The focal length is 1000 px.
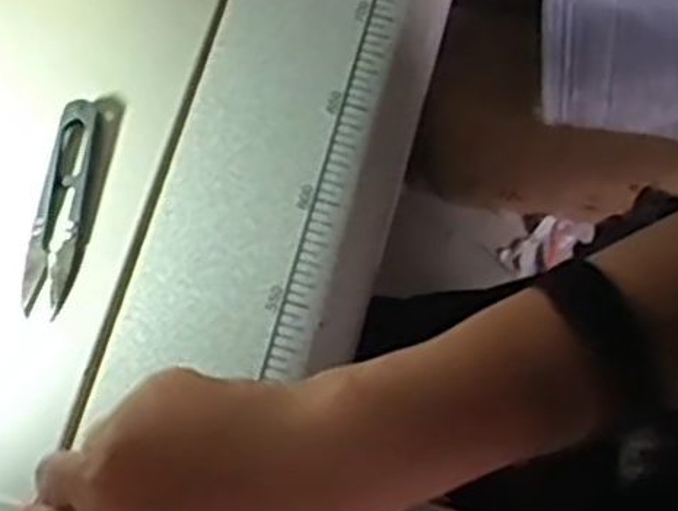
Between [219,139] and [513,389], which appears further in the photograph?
[219,139]

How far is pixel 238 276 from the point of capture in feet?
1.546

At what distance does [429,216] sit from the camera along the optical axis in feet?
4.122

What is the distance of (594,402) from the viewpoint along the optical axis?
1.221 ft

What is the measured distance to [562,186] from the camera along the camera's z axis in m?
1.183

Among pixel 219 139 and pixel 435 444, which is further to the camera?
pixel 219 139

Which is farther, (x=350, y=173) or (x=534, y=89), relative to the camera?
(x=534, y=89)

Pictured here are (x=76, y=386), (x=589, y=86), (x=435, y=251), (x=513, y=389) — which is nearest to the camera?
(x=513, y=389)

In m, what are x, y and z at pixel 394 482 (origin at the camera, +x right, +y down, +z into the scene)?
(0.021, 0.084, 0.377)

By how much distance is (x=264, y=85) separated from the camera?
0.497 m

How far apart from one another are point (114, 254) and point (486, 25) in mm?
454

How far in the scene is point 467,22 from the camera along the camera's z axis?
2.724 feet

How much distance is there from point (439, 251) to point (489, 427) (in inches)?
34.34

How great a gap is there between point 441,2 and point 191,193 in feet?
0.555

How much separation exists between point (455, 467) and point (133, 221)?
0.653ft

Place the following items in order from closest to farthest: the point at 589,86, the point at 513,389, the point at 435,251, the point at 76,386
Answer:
the point at 513,389, the point at 76,386, the point at 589,86, the point at 435,251

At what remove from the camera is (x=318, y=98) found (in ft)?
1.621

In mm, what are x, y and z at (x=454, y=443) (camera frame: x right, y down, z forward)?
(43, 70, 377)

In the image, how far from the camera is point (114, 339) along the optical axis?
466 millimetres

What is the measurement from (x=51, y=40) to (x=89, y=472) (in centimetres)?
23.3

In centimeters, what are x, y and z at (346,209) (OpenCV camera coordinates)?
(0.4, -2.2, 47.8)

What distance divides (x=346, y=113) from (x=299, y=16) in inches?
2.35

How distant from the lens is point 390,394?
1.242 feet
